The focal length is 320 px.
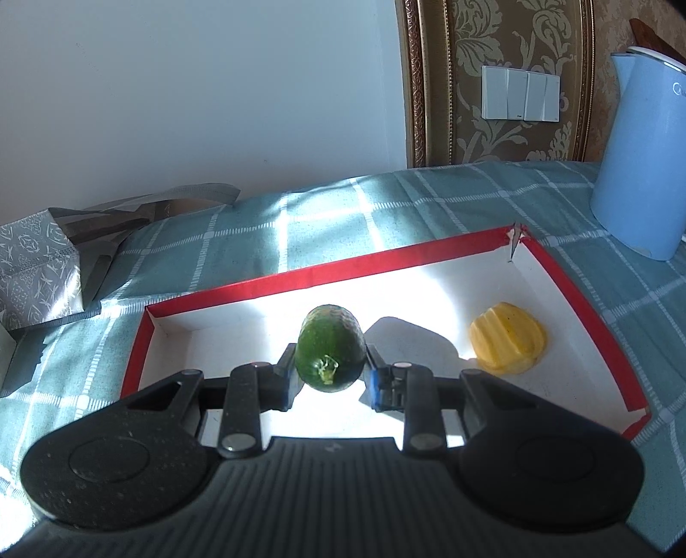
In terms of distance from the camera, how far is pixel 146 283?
29.1cm

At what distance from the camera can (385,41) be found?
393mm

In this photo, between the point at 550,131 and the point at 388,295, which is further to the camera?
the point at 550,131

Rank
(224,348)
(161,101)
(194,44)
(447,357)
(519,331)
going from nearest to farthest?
1. (519,331)
2. (447,357)
3. (224,348)
4. (194,44)
5. (161,101)

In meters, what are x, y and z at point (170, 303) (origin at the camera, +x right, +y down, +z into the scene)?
(-0.126, 0.024, 0.225)

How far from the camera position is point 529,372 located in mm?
173

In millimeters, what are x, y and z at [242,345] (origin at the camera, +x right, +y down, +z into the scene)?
(-65, 53, 219)

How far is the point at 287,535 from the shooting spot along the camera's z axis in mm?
37

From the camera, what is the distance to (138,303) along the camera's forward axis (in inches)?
10.51

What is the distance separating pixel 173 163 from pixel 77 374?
40.2 centimetres

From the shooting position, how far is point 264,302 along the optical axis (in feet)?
0.771

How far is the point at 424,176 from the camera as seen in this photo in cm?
40.2

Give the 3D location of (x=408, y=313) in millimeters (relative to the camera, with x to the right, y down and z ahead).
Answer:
(54, 29, 221)

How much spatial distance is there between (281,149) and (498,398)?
0.514m

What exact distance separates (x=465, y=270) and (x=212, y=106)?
0.451 metres

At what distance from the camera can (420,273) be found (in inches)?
9.53

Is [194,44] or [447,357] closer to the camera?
[447,357]

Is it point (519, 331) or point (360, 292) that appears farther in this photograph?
point (360, 292)

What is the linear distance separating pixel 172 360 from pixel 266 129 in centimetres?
40.4

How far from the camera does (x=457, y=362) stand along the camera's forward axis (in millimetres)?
190

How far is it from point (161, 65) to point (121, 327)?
41.3cm

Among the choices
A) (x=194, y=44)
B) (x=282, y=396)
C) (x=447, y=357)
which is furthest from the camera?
(x=194, y=44)

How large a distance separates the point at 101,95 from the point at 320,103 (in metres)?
0.395
